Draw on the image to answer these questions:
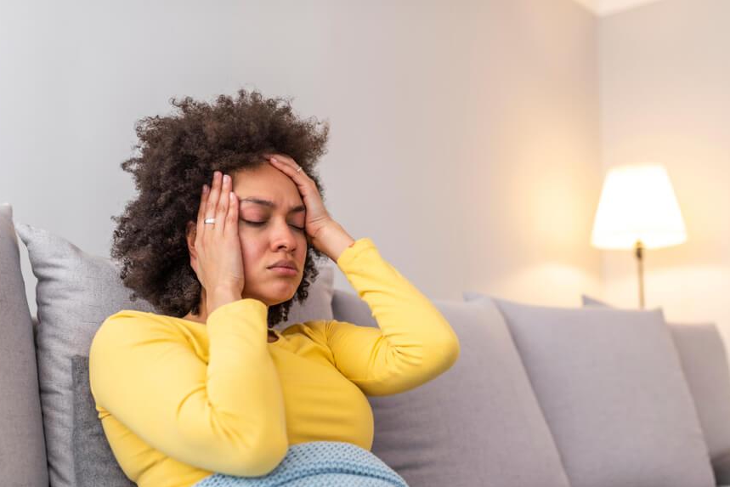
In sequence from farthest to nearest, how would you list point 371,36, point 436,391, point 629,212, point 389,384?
point 629,212
point 371,36
point 436,391
point 389,384

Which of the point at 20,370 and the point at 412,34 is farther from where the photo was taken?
the point at 412,34

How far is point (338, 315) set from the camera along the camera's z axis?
161cm

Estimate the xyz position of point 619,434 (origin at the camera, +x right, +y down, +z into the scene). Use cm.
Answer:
(66, 50, 190)

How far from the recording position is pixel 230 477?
0.97 m

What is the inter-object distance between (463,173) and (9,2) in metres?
1.70

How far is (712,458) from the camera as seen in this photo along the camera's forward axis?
226 cm

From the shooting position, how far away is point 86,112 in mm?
1774

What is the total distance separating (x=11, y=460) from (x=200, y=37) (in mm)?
1310

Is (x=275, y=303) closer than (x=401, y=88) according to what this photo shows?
Yes

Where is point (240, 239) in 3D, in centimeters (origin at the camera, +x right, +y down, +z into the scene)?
(-20, -1, 119)

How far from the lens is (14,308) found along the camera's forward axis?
1.14 meters

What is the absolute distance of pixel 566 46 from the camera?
3.56 m

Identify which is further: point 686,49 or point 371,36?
point 686,49

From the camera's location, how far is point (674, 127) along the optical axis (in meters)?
3.53

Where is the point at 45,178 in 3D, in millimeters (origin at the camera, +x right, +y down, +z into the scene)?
(-724, -148, 1700)

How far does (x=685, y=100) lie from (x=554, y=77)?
25.5 inches

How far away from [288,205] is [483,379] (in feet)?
2.33

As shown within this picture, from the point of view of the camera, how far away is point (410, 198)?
2.62 meters

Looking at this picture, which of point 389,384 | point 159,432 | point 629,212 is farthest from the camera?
point 629,212

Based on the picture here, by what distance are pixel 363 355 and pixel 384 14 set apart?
1640mm

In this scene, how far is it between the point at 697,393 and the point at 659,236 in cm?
88

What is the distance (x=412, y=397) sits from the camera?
5.06ft
